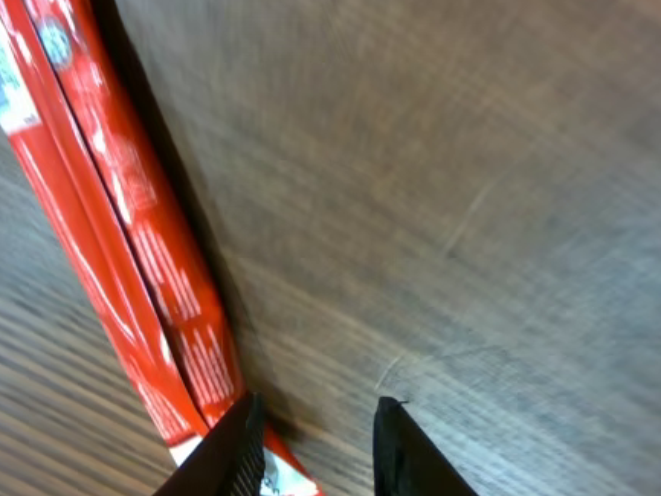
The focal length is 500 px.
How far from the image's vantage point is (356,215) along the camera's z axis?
0.109 meters

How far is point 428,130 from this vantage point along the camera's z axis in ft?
0.328

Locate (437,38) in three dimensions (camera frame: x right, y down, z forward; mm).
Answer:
(20, -40, 93)

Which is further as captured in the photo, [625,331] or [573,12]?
[625,331]

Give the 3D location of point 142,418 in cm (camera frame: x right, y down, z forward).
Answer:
(-5.4, 4.9, 14.0)

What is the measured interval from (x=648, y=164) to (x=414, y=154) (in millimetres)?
45

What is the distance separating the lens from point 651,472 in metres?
0.127

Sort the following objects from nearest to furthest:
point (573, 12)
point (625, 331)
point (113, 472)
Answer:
1. point (573, 12)
2. point (625, 331)
3. point (113, 472)

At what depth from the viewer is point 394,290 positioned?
0.376 ft

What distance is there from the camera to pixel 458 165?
0.102 meters

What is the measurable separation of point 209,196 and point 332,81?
0.037 metres

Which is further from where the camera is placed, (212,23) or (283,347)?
(283,347)

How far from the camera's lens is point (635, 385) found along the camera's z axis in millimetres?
117

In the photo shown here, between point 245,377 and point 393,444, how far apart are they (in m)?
0.064

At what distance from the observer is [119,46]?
0.328 ft

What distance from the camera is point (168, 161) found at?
109 mm

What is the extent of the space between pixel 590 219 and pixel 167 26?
95mm

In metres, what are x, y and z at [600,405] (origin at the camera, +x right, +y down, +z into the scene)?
(0.065, 0.038, 0.121)

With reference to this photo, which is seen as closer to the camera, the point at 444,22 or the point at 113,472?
the point at 444,22

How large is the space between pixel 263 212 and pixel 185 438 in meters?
0.064

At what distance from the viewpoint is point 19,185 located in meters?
0.115

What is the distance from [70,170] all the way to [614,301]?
121 millimetres

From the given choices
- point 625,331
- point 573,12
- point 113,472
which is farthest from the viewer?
point 113,472
